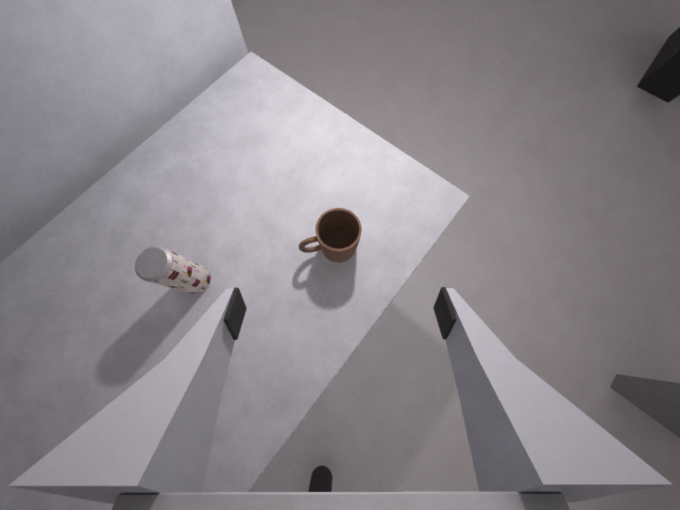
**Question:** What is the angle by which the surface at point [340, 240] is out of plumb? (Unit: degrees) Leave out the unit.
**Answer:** 90

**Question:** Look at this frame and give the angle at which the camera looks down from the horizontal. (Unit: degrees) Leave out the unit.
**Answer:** 74

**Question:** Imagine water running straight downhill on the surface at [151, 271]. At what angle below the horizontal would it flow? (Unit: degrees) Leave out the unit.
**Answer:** 0

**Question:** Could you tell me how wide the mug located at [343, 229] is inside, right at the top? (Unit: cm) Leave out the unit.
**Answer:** 7

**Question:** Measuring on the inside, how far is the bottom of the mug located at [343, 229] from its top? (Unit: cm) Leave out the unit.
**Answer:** 9

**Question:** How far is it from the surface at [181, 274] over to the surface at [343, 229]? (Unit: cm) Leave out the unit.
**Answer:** 29

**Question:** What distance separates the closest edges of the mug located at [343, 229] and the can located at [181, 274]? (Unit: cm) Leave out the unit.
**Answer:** 18

